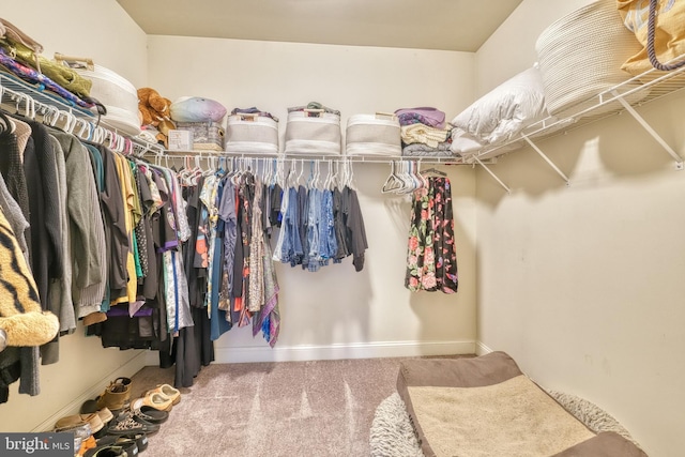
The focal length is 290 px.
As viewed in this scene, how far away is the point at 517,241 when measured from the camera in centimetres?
199

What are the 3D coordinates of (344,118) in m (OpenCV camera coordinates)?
(0.01, -0.92, 2.42)

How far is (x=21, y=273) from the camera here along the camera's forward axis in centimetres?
65

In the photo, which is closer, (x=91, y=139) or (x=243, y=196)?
(x=91, y=139)

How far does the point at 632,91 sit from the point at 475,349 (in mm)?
2177

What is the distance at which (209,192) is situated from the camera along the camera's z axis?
1907mm

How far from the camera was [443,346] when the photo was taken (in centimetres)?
252

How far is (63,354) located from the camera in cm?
161

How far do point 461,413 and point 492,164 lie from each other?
1.77 m

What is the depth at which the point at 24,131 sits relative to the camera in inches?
35.9

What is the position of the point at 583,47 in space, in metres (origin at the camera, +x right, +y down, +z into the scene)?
(0.89, -0.67, 1.07)

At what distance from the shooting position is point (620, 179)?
1.30 m

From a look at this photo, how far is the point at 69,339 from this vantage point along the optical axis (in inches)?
64.9

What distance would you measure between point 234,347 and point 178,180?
1.37 metres

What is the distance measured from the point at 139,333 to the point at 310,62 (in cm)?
228

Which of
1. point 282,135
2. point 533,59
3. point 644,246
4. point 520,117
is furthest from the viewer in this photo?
point 282,135

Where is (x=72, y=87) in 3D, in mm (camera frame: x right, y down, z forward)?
(-1134, -593, 1215)

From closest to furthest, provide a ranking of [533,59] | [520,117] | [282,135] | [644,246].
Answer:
[644,246] < [520,117] < [533,59] < [282,135]

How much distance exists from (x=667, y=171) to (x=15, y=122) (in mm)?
2289

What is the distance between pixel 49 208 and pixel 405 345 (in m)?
2.41

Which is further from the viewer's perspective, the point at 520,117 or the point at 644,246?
the point at 520,117

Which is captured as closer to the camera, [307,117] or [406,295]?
[307,117]

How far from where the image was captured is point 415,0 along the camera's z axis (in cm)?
194
